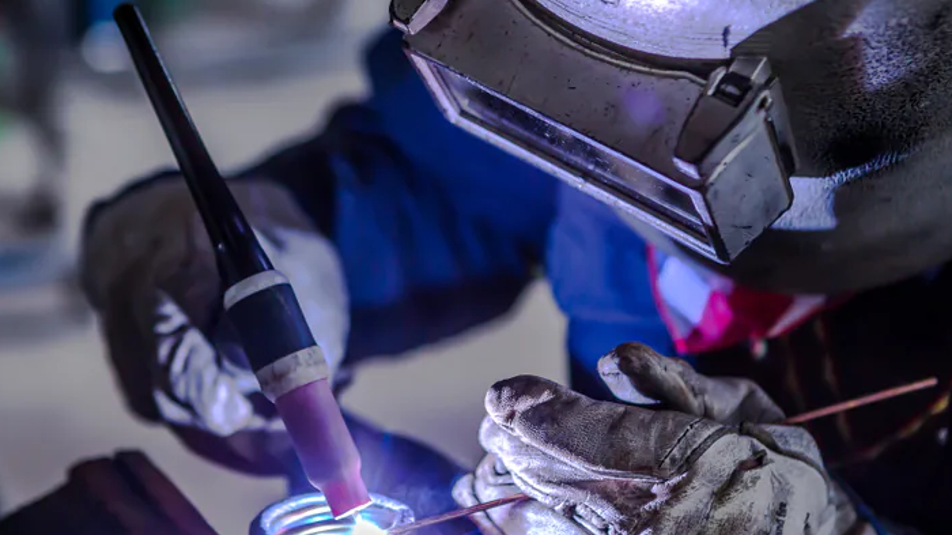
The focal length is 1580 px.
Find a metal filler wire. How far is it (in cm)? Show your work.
Location: (789, 419)
Opposite edges: (389, 534), (936, 379)
Apparent size = sqrt((936 - 389)**2 + (534 - 379)**2) = 569 px
True size ~ 26.2 cm
Distance from the camera = focal length * true size / apparent size = 1580 * 26.2 / 569 = 72.8 cm
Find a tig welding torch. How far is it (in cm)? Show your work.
Location: (257, 294)
Opposite edges: (123, 4), (355, 511)
Apparent size = sqrt((355 - 123)**2 + (511 - 4)**2) = 558 px
True size ~ 22.2 cm
Distance from the camera = focal length * true size / apparent size = 1580 * 22.2 / 558 = 62.9 cm
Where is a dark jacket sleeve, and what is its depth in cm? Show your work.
Location: (416, 211)
Opposite edges: (351, 105), (484, 320)
Apparent size = sqrt((484 - 351)**2 + (320 - 105)**2) = 253 px
True size ~ 15.6 cm
Distance from the camera = focal length * true size / apparent size = 1580 * 15.6 / 253 = 97.4 cm
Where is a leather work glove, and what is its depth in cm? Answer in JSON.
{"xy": [679, 528], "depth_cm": 61.0}
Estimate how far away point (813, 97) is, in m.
0.60
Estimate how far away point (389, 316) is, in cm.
98.5
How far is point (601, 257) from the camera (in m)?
0.89
